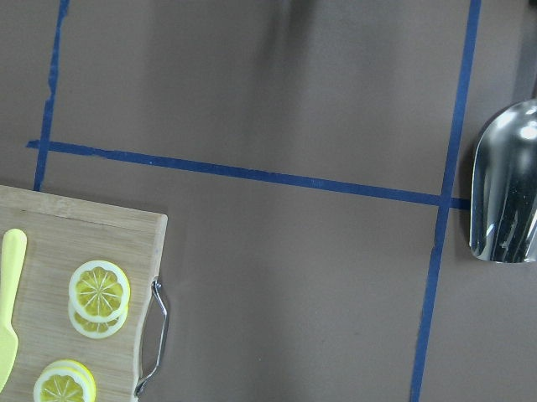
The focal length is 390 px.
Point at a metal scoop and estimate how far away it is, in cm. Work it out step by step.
Position in the image: (504, 183)
Opposite edges: (503, 110), (503, 261)
Apparent span = 261 - 110 = 151 px
True span: about 13.5 cm
Distance from the camera = focal length * true span / apparent span = 390 * 13.5 / 151 = 34.9 cm
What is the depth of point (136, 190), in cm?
38.9
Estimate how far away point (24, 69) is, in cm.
39.6
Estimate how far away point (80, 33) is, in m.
0.392
